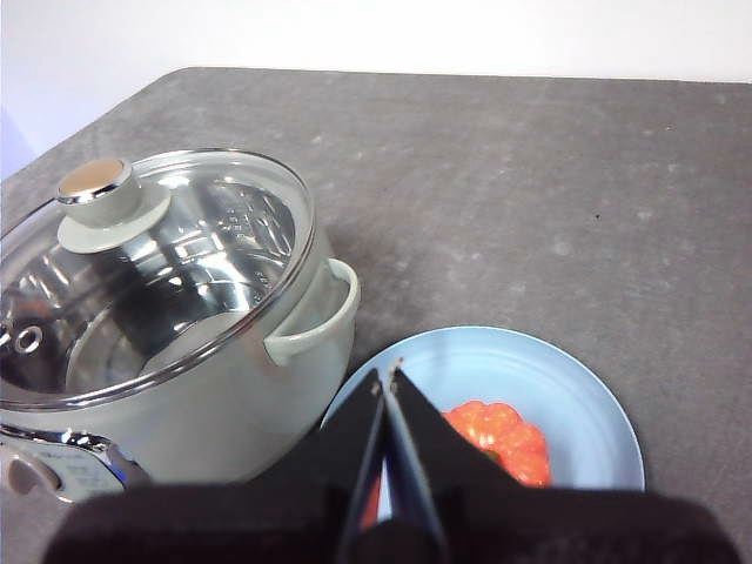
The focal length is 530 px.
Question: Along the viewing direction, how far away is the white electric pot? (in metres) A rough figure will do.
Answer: 0.46 metres

